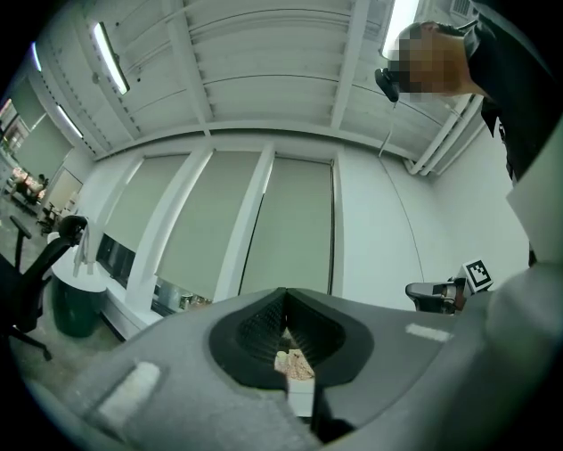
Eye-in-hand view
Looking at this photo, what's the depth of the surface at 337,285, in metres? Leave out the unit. 0.917
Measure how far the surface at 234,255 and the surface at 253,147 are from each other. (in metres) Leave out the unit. 1.288
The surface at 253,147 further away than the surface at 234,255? Yes.
